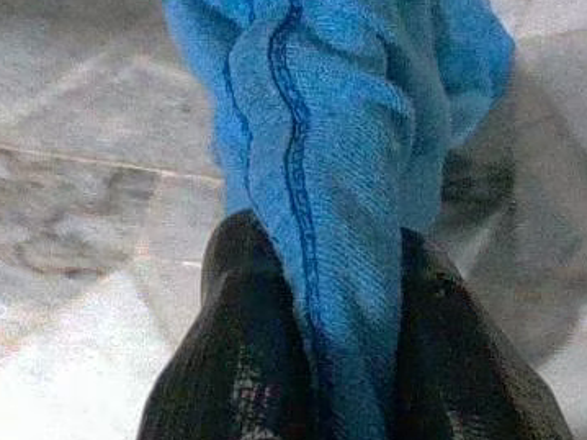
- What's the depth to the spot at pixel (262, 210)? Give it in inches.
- about 3.2 inches
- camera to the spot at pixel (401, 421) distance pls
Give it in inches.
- about 2.6 inches
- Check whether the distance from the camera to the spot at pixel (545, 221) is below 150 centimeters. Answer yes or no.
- yes
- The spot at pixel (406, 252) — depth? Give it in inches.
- about 3.1 inches
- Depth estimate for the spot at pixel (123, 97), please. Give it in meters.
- about 0.683 meters
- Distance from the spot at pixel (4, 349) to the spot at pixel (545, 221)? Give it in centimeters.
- about 55.2 centimeters
